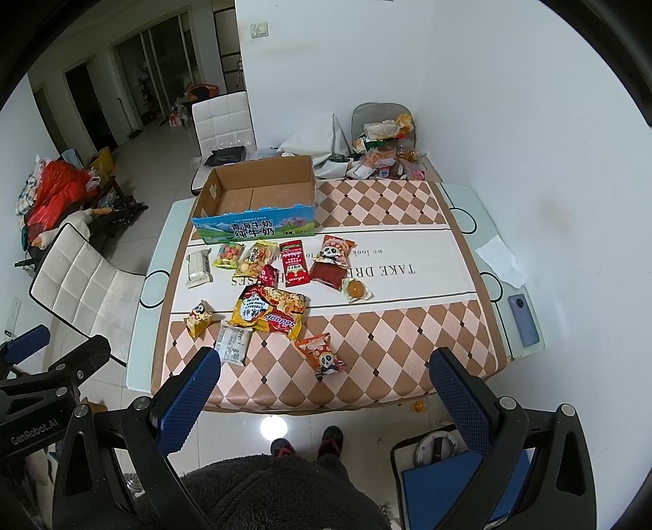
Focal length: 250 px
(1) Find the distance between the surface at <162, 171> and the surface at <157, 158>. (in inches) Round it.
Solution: Best guess: 18 in.
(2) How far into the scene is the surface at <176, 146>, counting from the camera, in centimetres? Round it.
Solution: It's about 239 cm away.
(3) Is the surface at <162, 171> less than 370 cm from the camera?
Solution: Yes
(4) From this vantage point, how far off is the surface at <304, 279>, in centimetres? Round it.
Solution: Roughly 64 cm from the viewpoint.
